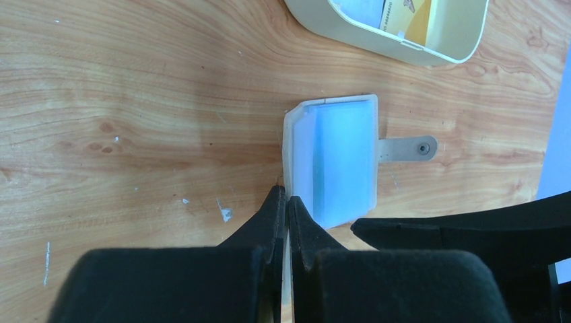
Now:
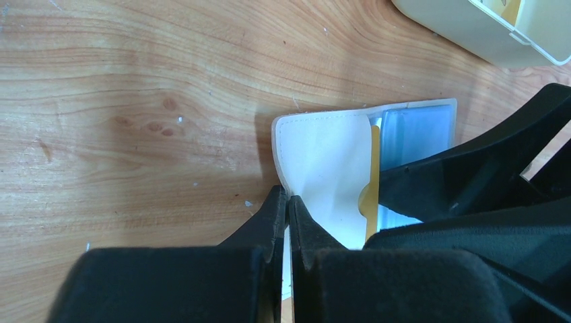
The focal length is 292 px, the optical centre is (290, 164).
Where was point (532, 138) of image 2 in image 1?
moved
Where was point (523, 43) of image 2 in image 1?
[417, 49]
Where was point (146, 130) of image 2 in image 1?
[88, 150]
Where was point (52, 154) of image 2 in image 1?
[10, 175]
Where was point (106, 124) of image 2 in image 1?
[53, 148]
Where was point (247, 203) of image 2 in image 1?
[184, 201]
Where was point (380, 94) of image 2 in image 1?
[300, 100]
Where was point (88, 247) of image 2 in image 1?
[49, 245]
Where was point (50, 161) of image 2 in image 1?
[9, 181]
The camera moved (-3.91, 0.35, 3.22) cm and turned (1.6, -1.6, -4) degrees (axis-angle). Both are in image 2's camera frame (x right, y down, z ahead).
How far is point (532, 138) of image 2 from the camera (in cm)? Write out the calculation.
Match in image 1: it moved, so can't triangulate
Depth ~ 14.9 cm
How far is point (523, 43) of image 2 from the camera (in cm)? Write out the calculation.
Match in image 1: (417, 49)
Lens distortion: small
Corrected for the turn = (417, 49) rotated by (-1.6, 1.6, 4) degrees = (433, 66)
Shift in x = 433 - 523 = -90 px
Pixels from centre = 433 - 290 = 143 px
Depth = (focal length * move right - pixels from centre * move ahead) / shift = (292 * (-3.91) - 143 * 3.22) / (-90) = (-1141.72 - 460.46) / (-90) = -1602.18 / (-90) = 17.8 cm
